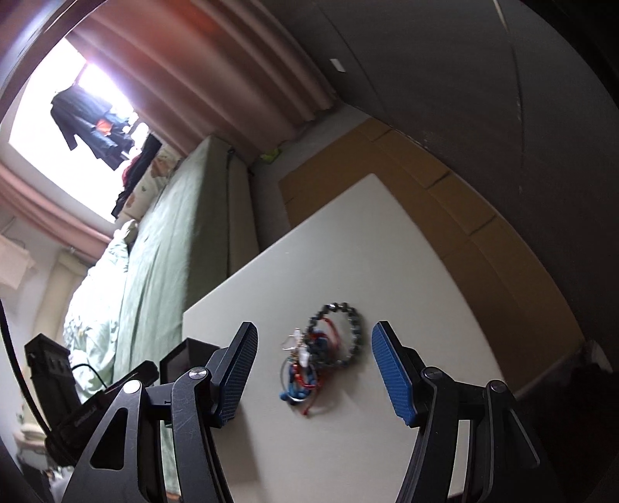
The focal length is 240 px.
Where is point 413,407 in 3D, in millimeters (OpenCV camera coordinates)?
(35, 48, 66)

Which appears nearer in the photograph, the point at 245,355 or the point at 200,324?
the point at 245,355

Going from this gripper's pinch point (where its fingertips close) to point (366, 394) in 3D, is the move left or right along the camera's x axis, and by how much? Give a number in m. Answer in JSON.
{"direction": "right", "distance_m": 0.047}

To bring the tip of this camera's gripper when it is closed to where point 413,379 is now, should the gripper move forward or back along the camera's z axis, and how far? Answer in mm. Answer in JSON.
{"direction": "back", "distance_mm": 54}

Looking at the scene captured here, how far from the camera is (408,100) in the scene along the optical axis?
630 mm

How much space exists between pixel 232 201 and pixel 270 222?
24.8 centimetres

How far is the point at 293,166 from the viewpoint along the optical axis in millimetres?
1328

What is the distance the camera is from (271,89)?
45.65 inches

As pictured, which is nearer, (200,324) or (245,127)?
(200,324)

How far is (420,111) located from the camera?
0.618m

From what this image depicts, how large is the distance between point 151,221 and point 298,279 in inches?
52.15

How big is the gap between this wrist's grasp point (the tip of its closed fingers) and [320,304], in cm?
13.0

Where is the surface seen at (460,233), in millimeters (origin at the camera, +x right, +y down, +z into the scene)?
(444, -97, 608)

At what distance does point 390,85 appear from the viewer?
649mm

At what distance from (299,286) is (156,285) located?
59.4 cm

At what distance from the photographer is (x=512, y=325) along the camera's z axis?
422 mm

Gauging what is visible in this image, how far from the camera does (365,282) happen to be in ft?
0.775

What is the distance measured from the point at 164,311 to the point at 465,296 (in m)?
0.778

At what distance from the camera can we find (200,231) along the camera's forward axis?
0.685 m

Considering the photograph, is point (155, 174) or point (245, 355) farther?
point (155, 174)

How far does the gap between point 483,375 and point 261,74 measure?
5.274 feet

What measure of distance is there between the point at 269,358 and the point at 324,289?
10.5 cm

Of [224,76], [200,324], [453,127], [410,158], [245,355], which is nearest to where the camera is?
[245,355]

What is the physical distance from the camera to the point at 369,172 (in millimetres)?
937

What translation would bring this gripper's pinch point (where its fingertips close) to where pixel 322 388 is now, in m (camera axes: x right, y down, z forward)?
(0.009, 0.082, 0.083)

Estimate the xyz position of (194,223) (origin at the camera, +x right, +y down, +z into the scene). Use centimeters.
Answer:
(-37.4, -13.9, 68.9)

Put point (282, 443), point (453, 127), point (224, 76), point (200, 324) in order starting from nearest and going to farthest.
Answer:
point (282, 443) → point (200, 324) → point (453, 127) → point (224, 76)
